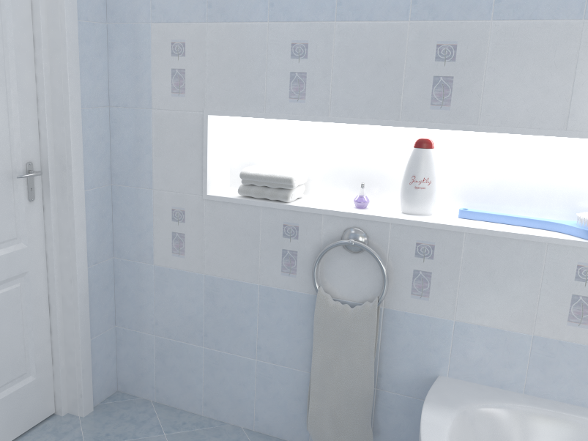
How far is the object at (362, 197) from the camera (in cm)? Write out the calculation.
Edge pixels: (364, 185), (355, 206)
Real span ≈ 8.7 cm
Span in pixels = √((364 - 355)² + (206 - 185)²) = 23 px
Focal length ≈ 650 px
Depth = focal length × real span / span in pixels = 650 × 8.7 / 23 = 245.9 cm
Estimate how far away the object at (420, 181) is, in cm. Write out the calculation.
Edge pixels: (423, 138), (415, 214)
Real span ≈ 27.5 cm
Span in pixels = √((423 - 415)² + (214 - 138)²) = 76 px
Depth = focal length × real span / span in pixels = 650 × 27.5 / 76 = 235.2 cm
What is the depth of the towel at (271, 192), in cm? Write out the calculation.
Edge pixels: (238, 193), (304, 193)
Real span ≈ 26.1 cm
Span in pixels = 304 - 238 = 66 px
Depth = focal length × real span / span in pixels = 650 × 26.1 / 66 = 257.0 cm
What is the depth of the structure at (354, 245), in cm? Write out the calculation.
Edge pixels: (347, 228), (379, 306)
Real span ≈ 30.9 cm
Span in pixels = √((379 - 347)² + (306 - 228)²) = 84 px
Depth = focal length × real span / span in pixels = 650 × 30.9 / 84 = 239.1 cm
